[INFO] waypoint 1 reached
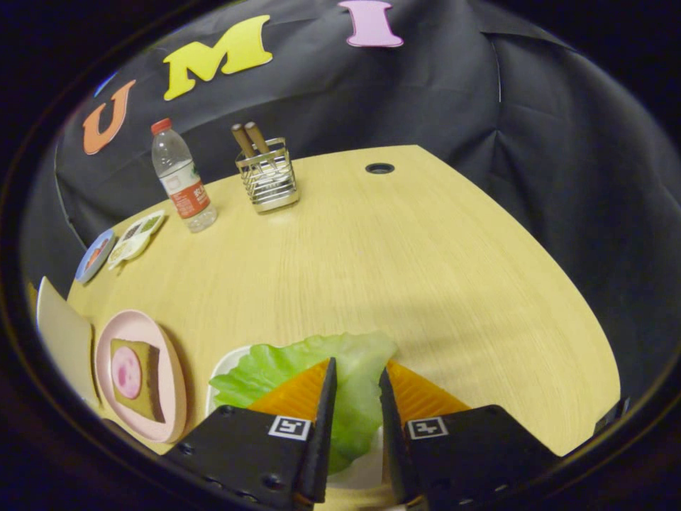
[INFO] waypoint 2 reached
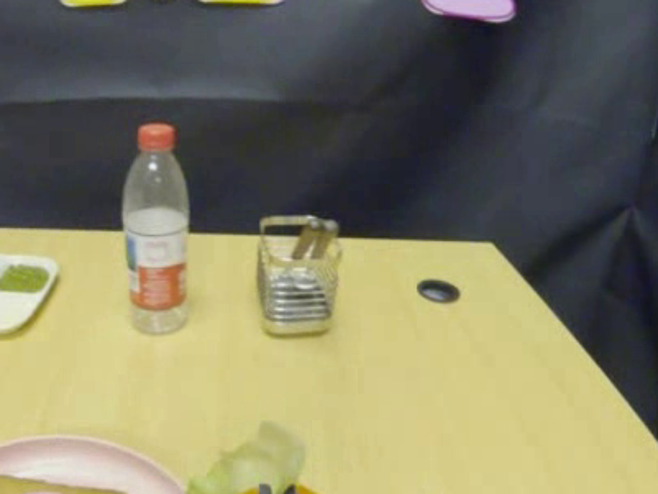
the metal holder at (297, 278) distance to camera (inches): 21.5
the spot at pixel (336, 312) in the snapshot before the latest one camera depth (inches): 8.0
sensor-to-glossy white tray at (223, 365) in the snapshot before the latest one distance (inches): 6.5
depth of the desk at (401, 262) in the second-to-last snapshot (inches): 9.2
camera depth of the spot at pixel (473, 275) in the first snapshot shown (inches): 7.9
